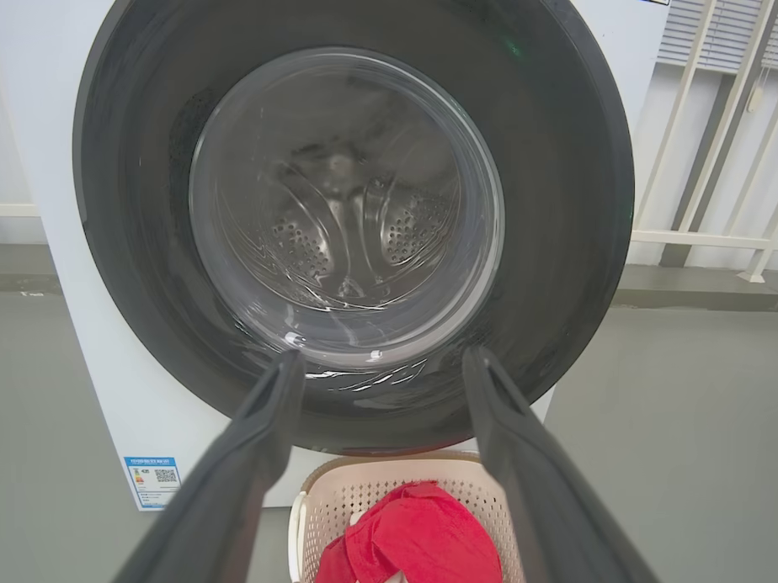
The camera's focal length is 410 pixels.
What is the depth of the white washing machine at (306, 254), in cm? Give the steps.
Real span ≈ 58.8 cm
Opposite edges: (52, 254), (625, 254)
Span in pixels = 625 - 52 = 573 px
Depth = focal length × real span / span in pixels = 410 × 58.8 / 573 = 42.1 cm
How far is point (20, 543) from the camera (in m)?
0.60
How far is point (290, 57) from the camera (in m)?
0.36
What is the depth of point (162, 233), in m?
0.42
